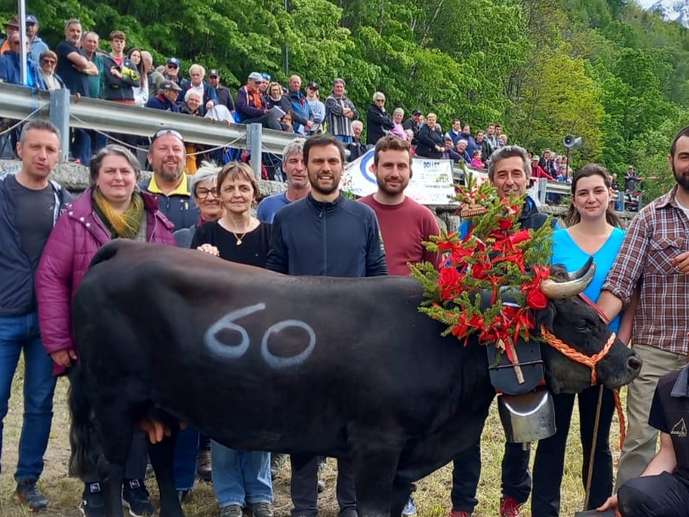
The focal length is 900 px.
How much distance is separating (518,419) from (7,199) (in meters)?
3.45

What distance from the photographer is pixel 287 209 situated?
551 centimetres

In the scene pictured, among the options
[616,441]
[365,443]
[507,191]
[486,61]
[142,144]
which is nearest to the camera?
[365,443]

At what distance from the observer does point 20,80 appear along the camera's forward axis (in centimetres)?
1140

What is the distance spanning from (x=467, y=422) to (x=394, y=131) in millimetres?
14357

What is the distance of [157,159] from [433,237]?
207 centimetres

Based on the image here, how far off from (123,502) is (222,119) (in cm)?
934

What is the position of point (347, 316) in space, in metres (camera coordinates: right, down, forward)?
(0.02, 0.31, 4.85)

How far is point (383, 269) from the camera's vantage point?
18.2ft

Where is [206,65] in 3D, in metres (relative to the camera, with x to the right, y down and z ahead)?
(-3.59, -5.06, 25.11)

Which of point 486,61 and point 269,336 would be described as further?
point 486,61

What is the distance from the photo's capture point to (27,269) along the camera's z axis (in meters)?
5.81

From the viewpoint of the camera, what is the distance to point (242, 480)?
237 inches

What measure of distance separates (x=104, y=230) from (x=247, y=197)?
889 millimetres

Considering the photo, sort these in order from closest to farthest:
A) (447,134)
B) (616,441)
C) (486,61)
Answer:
(616,441) < (447,134) < (486,61)

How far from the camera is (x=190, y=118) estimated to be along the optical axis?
12048 millimetres

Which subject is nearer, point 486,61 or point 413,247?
point 413,247

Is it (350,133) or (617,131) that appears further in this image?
(617,131)

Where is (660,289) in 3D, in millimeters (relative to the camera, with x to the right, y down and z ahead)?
(1781, 168, 4908)

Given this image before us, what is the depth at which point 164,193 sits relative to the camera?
645 centimetres

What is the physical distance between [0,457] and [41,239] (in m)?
1.52

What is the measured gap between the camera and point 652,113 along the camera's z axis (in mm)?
63039

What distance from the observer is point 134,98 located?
1382 centimetres
